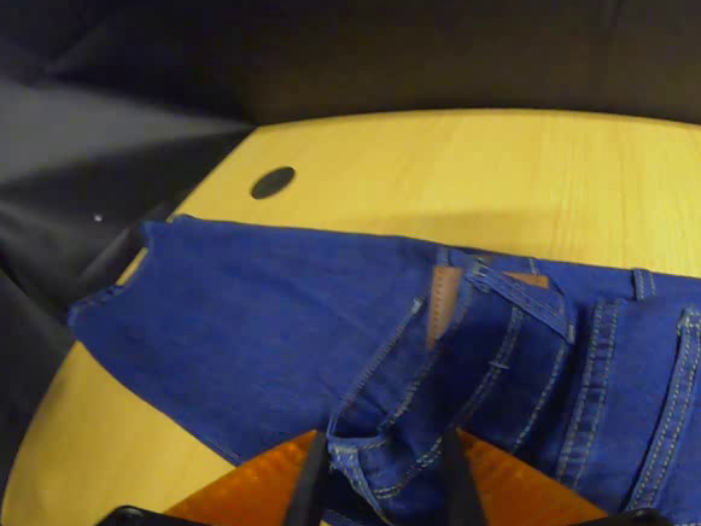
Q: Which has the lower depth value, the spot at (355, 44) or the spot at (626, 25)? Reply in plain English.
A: That would be the spot at (626, 25).
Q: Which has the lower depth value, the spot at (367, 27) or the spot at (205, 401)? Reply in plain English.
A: That would be the spot at (205, 401).
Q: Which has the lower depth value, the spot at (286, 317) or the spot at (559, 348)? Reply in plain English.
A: That would be the spot at (559, 348).
